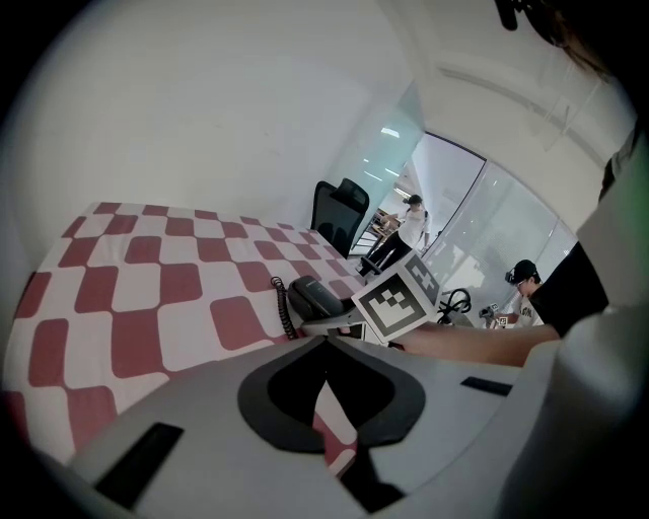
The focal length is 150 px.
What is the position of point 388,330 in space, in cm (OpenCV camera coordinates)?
(6.8, 7.3, 14.6)

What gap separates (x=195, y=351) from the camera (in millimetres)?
134

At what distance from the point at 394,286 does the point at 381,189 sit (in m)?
2.011

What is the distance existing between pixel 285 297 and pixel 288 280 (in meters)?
0.063

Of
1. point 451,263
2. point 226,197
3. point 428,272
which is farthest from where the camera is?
point 451,263

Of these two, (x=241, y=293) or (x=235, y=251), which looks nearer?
(x=241, y=293)

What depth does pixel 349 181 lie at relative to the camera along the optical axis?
1.016 meters

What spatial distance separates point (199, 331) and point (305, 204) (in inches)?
50.45

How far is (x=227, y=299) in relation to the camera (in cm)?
21.6

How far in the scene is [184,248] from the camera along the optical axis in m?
0.237

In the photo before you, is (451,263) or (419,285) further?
(451,263)

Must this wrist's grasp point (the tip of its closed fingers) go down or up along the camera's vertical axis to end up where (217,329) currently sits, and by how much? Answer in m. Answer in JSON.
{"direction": "down", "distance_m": 0.039}

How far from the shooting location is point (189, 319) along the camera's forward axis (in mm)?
157

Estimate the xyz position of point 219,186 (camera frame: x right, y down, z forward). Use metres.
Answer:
(-0.615, -0.444, 0.750)

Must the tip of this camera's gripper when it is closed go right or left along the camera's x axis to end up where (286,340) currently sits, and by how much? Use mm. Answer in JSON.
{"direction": "left", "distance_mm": 65}

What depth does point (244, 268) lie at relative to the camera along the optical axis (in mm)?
291

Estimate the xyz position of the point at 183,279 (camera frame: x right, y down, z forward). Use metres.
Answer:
(-0.225, 0.029, 0.194)

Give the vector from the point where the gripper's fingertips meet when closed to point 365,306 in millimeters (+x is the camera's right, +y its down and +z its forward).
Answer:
(37, -4, 48)

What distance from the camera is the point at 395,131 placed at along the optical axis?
1.251m

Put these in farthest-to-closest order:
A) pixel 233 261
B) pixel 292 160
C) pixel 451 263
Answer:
pixel 451 263
pixel 292 160
pixel 233 261

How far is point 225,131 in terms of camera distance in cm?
57.6

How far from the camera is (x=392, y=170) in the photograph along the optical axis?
5.490 feet

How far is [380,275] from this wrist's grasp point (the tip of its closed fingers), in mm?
74

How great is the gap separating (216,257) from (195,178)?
75.2cm

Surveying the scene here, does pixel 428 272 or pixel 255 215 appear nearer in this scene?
pixel 428 272

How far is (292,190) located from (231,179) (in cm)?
45.9

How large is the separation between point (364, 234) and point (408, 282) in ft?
10.698
